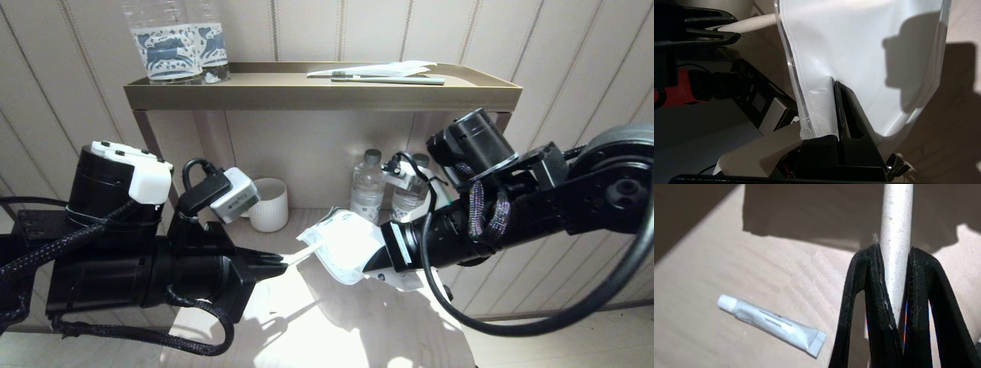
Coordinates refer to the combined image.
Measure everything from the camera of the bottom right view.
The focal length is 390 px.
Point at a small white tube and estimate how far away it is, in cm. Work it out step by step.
Location: (771, 326)
Endpoints: (721, 295), (822, 346)
Span in the image = √((822 - 721)² + (346 - 295)²) = 113 px
Actual span ≈ 7.4 cm
Distance = focal length × actual span / span in the image = 390 × 7.4 / 113 = 25.5 cm
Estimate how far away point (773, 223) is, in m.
0.280
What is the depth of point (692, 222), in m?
0.275
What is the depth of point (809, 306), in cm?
26.5
